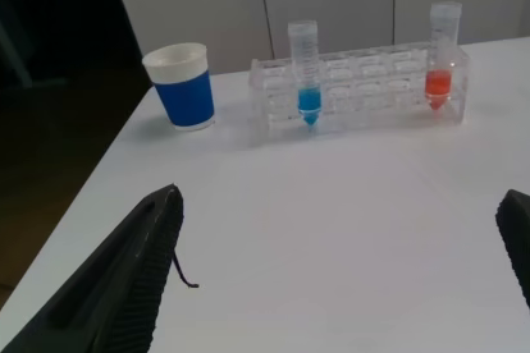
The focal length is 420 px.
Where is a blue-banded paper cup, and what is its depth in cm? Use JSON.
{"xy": [182, 90], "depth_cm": 49.6}
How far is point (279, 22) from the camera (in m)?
1.300
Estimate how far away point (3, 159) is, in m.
2.252
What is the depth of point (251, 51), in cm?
133.3
